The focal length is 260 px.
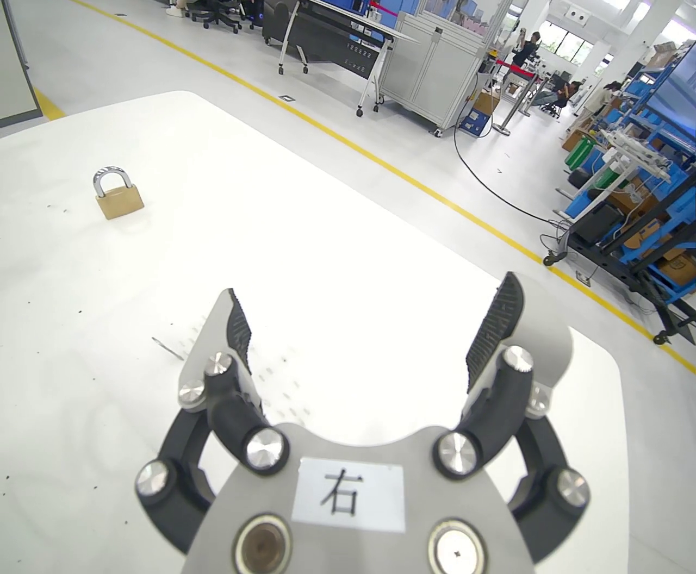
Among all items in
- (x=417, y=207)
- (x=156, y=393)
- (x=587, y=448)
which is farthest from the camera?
(x=417, y=207)

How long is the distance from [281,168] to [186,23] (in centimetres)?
452.1

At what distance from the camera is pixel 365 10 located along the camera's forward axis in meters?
2.330

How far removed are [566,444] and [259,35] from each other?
5001 mm

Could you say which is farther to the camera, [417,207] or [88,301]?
[417,207]

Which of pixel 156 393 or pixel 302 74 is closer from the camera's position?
pixel 156 393

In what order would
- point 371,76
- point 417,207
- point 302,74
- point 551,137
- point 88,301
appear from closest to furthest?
point 88,301
point 417,207
point 371,76
point 302,74
point 551,137

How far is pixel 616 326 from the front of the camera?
1.572 meters

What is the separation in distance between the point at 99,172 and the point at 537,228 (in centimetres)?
259.9

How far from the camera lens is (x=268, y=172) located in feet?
1.431

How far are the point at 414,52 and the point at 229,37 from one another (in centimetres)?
239.5

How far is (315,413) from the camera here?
0.239 meters

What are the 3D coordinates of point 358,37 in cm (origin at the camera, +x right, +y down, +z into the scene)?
(8.3, -220.1, 233.5)

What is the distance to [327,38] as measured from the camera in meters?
2.484

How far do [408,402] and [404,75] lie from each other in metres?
3.370

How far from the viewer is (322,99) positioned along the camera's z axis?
251.5 centimetres

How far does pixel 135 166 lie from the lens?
0.366 meters

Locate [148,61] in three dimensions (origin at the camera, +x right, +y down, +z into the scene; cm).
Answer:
(-183.4, -190.7, 214.2)

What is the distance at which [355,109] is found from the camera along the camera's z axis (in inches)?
101.35

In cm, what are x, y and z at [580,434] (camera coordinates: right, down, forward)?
(28.6, 20.2, 29.5)

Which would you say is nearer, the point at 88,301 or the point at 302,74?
the point at 88,301

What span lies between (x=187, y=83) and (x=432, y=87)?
2.329 meters

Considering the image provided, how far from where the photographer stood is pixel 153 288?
0.882 feet
